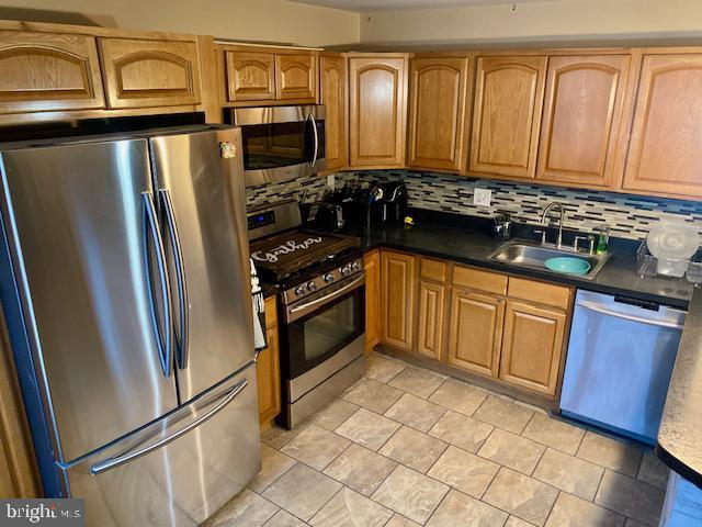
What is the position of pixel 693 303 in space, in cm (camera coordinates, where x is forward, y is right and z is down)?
(251, 161, 19)

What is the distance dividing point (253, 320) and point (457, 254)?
1.36 meters

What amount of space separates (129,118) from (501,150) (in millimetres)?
2033

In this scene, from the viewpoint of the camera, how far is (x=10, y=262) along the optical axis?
5.13ft

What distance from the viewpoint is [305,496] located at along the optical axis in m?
2.52

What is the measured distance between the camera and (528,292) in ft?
9.86

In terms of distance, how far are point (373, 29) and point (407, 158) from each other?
1000mm

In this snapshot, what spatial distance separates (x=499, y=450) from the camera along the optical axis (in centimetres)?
283

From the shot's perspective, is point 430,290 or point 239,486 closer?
point 239,486

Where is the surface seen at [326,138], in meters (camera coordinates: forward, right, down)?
(3.21, -0.15, -0.75)

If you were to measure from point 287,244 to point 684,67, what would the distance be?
2188 mm

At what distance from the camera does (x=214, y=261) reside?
2.08m

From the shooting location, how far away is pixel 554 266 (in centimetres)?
318

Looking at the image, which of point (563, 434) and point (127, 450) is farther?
point (563, 434)

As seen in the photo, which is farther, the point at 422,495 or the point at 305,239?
the point at 305,239

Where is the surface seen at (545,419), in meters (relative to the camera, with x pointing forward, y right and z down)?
(3.09, 1.12, 0.90)

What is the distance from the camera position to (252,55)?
8.52 ft

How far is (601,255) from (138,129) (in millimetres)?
2594

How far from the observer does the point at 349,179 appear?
4.05m

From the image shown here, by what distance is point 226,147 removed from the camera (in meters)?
2.02

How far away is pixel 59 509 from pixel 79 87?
1456 mm

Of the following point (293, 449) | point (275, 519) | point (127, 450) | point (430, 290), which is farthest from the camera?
point (430, 290)

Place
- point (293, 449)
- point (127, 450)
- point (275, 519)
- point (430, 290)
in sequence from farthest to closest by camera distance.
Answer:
point (430, 290) > point (293, 449) > point (275, 519) > point (127, 450)
